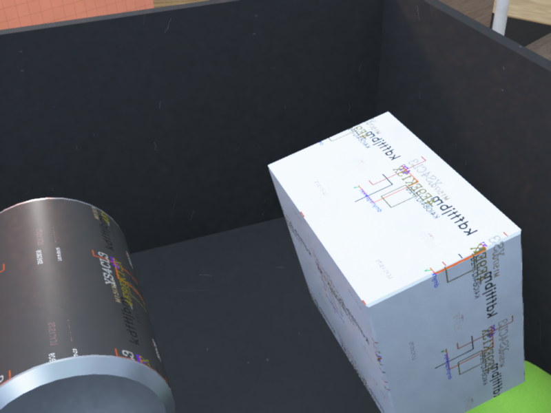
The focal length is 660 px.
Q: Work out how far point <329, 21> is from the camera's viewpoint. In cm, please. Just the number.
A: 42.5
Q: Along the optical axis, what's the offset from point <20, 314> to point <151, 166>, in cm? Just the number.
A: 19.6
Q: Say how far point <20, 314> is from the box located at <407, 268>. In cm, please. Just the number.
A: 13.9
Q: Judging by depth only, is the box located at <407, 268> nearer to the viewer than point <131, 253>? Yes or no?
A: yes
